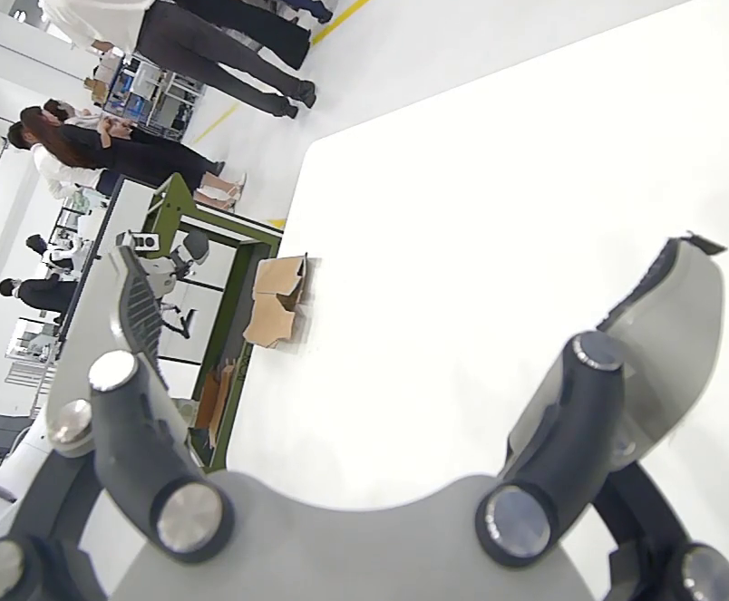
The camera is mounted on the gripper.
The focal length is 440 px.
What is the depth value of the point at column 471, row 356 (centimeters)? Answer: About 39.7 cm.
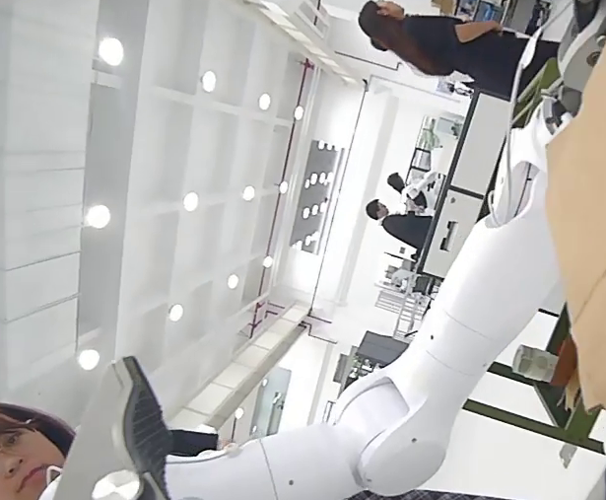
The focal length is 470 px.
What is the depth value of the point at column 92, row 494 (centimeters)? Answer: About 8.1 cm.
